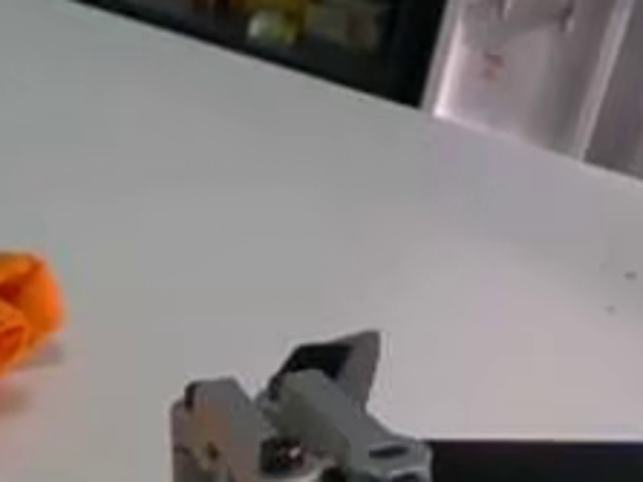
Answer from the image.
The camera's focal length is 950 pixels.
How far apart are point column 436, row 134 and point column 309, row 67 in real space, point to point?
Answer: 1139 mm
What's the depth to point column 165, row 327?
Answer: 400 mm
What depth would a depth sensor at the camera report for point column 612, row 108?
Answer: 1901 mm
